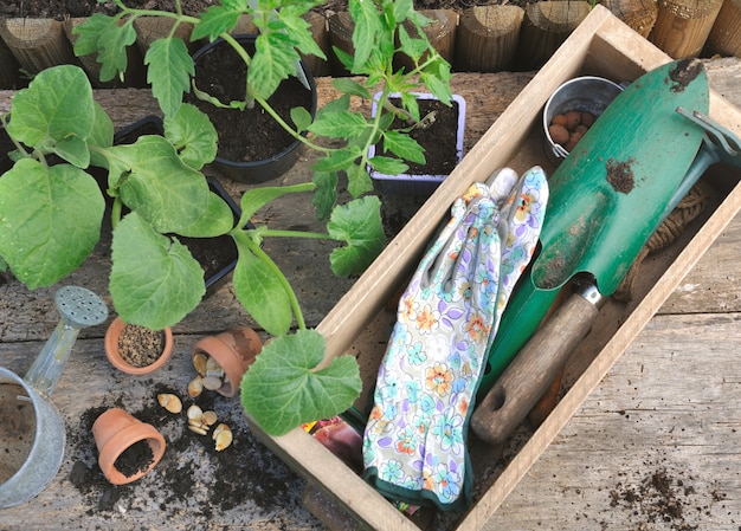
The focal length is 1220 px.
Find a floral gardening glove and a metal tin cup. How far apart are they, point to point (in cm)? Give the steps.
Floral gardening glove: at (449, 342), depth: about 87.9 cm
Metal tin cup: at (577, 102), depth: about 92.7 cm
Offset in the image plane: about 20.6 cm
Depth offset = 92.7 - 87.9 = 4.8 cm
Total distance = sqrt(offset in the image plane^2 + depth offset^2) = sqrt(20.6^2 + 4.8^2) = 21.2 cm
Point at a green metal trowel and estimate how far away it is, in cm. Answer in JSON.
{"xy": [592, 233], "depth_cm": 86.0}
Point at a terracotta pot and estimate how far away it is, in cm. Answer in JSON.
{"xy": [122, 439], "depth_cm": 87.1}
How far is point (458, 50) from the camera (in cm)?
96.8
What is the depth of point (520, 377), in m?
0.848
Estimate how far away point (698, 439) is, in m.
0.912
